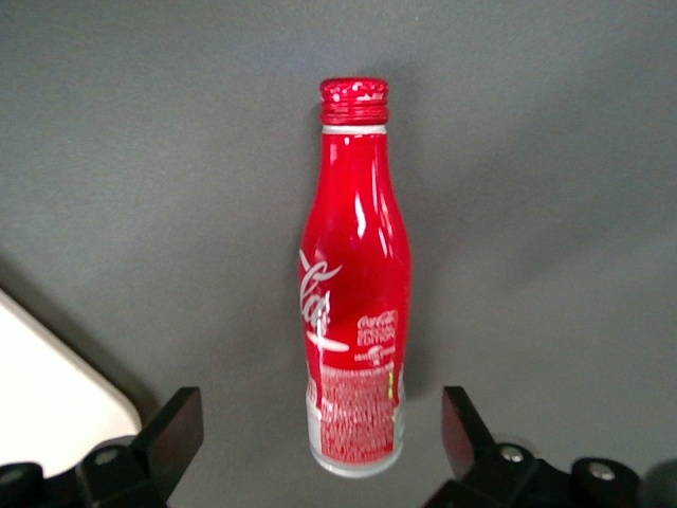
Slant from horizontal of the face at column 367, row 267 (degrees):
16 degrees
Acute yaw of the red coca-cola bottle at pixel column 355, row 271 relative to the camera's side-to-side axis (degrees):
88 degrees
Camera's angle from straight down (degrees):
19 degrees
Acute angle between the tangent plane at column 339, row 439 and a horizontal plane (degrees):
23 degrees
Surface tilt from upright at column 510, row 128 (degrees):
90 degrees
